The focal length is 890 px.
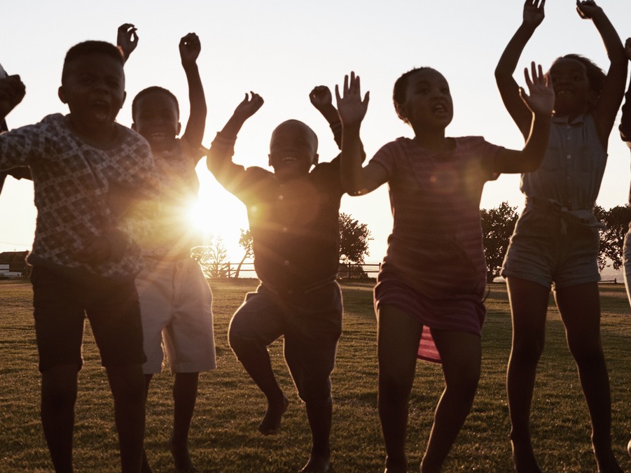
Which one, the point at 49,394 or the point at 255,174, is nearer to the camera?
the point at 49,394

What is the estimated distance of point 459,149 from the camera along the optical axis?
4518 millimetres

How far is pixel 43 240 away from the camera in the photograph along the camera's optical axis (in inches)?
147

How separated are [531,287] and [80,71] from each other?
2479 mm

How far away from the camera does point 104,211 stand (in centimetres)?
377

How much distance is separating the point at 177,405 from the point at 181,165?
4.24ft

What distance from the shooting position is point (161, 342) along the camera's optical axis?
504 cm

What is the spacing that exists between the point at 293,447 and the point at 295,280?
1.05 m

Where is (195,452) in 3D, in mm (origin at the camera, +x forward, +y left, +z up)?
(5315, 694, -1259)

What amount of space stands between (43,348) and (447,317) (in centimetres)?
186

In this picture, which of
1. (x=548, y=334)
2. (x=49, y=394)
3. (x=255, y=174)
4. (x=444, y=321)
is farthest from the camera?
(x=548, y=334)

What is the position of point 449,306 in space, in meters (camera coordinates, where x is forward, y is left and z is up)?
(4.41, -0.67, -0.35)

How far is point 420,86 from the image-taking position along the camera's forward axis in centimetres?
451

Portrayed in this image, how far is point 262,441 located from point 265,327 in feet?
2.58

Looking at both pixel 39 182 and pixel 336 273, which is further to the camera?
pixel 336 273

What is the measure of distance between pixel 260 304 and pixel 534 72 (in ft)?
7.08

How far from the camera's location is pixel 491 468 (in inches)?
188

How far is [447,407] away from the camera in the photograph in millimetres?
4290

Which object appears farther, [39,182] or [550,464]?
[550,464]

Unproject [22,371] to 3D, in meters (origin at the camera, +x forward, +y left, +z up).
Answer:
(9.66, 3.04, -1.40)

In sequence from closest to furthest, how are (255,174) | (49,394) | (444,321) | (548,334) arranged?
(49,394) → (444,321) → (255,174) → (548,334)

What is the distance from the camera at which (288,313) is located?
520 centimetres

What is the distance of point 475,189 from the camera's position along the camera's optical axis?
451 centimetres
